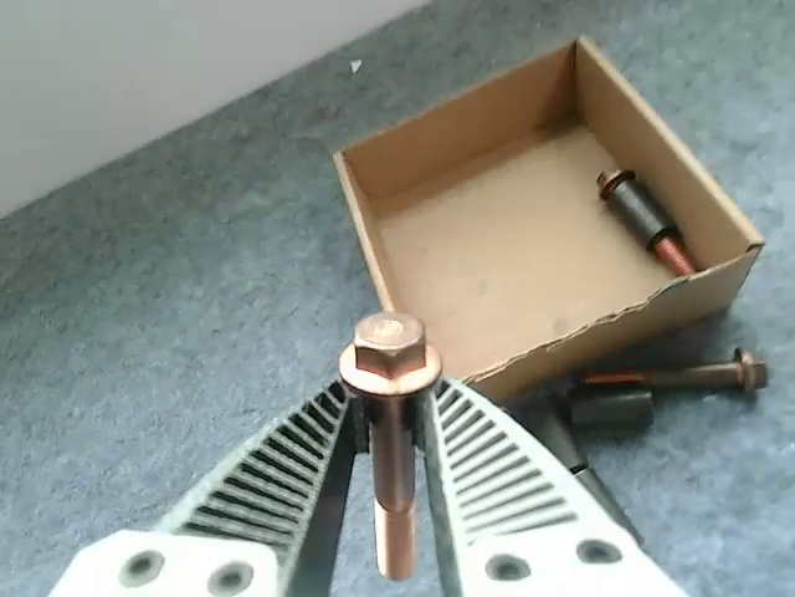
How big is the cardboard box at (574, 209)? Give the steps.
Actual span: about 15.3 cm
Edge pixels: (382, 300), (692, 154)
Span in the image = sqrt((692 - 382)^2 + (300 - 154)^2) = 343 px
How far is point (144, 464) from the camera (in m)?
0.317
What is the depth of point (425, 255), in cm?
32.6
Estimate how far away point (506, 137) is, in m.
0.345
